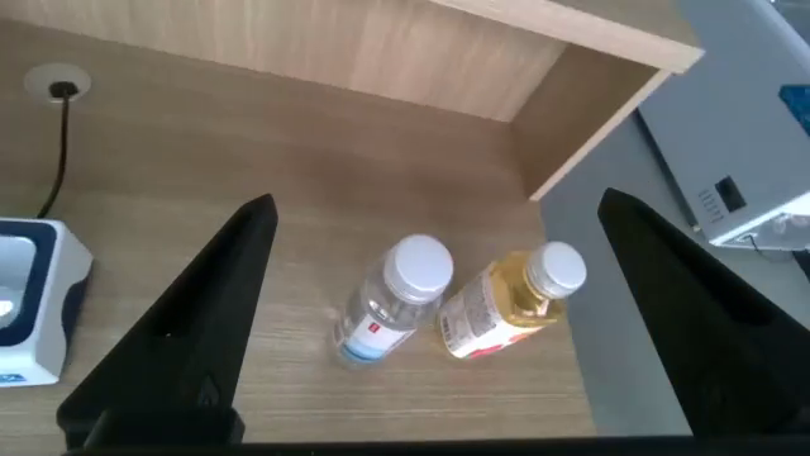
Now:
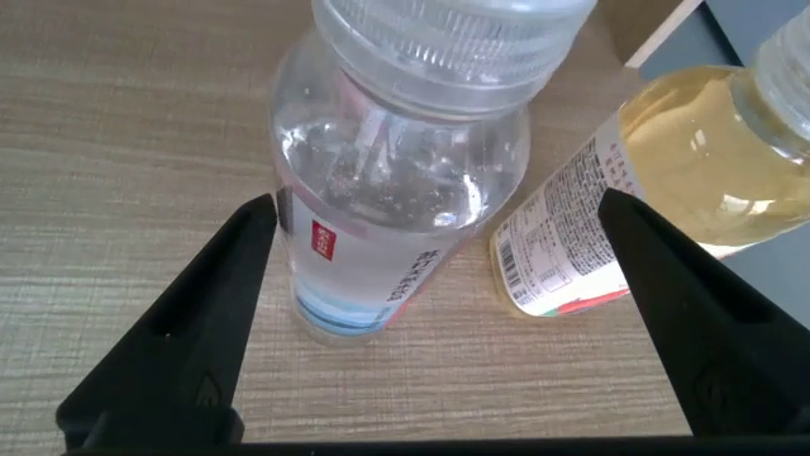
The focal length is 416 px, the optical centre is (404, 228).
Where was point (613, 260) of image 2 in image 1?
[489, 331]
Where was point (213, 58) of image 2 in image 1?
[282, 198]
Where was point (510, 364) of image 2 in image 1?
[445, 384]
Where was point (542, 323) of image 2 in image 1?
[464, 362]
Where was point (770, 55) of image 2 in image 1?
[531, 263]
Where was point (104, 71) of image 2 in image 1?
[223, 207]
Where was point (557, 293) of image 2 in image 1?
[467, 345]
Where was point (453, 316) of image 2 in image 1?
[415, 356]
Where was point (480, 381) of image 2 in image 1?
[428, 393]
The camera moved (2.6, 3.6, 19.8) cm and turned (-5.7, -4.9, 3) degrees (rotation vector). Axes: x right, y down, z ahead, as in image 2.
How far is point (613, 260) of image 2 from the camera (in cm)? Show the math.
In image 1: (489, 331)
Lens distortion: small
With the camera's turn undone = (489, 331) rotated by (5.7, 4.9, -3) degrees = (529, 284)
Parallax in x = 529 - 613 = -84 px
Pixels from centre = 529 - 404 = 125 px
Depth = (focal length * move right - pixels from centre * move ahead) / parallax = (416 * 2.6 - 125 * 19.8) / (-84) = (1081.6 - 2475) / (-84) = -1393.4 / (-84) = 16.6 cm
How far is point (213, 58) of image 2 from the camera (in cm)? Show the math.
In image 1: (282, 198)
Lens distortion: small
With the camera's turn undone = (282, 198) rotated by (5.7, 4.9, -3) degrees = (316, 163)
Parallax in y = 163 - 58 = 105 px
Pixels from centre = 163 - 228 = -65 px
Depth = (focal length * move down - pixels from centre * move ahead) / parallax = (416 * 3.6 - (-65) * 19.8) / 105 = (1497.6 - (-1287)) / 105 = 2784.6 / 105 = 26.5 cm
